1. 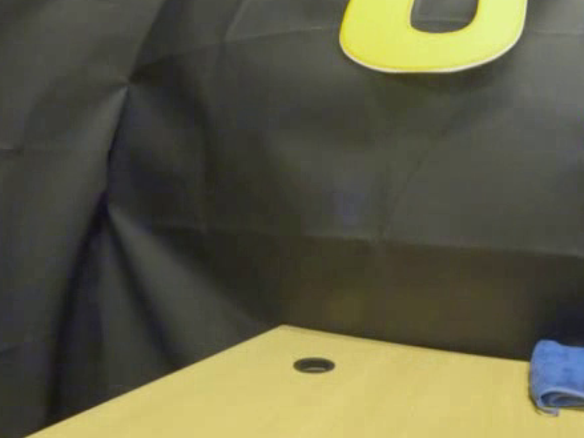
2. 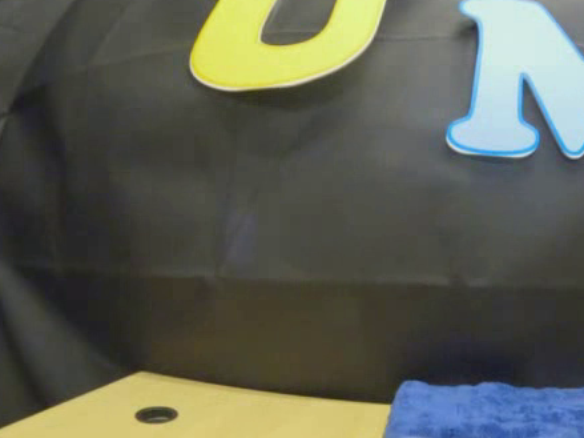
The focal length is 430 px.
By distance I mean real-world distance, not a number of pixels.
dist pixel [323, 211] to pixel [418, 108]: 21.1 cm
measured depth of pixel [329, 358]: 56.4 cm
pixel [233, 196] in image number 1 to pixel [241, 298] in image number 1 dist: 21.3 cm
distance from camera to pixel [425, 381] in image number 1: 50.2 cm
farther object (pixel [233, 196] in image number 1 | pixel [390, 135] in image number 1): pixel [233, 196] in image number 1
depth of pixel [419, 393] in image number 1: 46.0 cm
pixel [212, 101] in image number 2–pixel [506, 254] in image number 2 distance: 51.4 cm
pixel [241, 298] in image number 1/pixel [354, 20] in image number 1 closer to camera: pixel [354, 20] in image number 1
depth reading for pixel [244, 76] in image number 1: 74.8 cm
